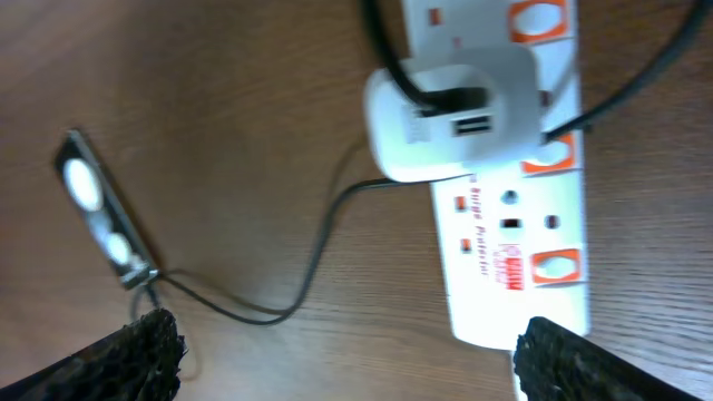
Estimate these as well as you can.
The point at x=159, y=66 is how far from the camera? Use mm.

Estimated at 283 millimeters.

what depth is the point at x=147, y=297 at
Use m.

The point at x=147, y=297 sits about 0.395 meters away.

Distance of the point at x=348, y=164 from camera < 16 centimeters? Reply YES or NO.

NO

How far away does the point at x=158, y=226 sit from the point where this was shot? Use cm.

The camera is 34.6 centimeters from the point at x=158, y=226.

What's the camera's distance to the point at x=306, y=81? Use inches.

Around 9.0 inches.

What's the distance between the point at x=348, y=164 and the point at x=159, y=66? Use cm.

Looks like 17.9 centimeters.

